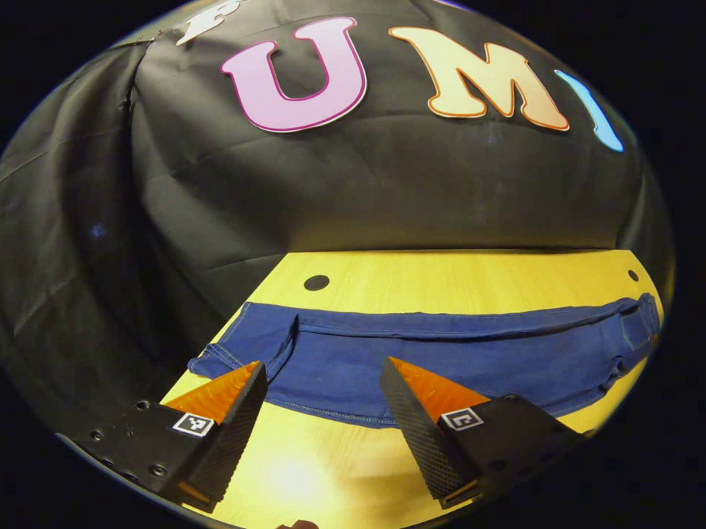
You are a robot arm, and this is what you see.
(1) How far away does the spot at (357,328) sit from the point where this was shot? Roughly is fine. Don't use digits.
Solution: Three hundred fourteen millimetres.
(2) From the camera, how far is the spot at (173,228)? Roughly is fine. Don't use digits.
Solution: Four hundred eighty millimetres.
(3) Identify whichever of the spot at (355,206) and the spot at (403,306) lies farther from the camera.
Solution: The spot at (355,206).
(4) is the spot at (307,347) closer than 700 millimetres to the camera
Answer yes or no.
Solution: Yes.
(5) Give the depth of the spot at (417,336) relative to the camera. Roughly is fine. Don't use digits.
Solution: Two hundred eighty-two millimetres.
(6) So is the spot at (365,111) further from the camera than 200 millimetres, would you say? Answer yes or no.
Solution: Yes.
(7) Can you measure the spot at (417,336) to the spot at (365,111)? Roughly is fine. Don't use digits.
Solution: Three hundred ninety-three millimetres.
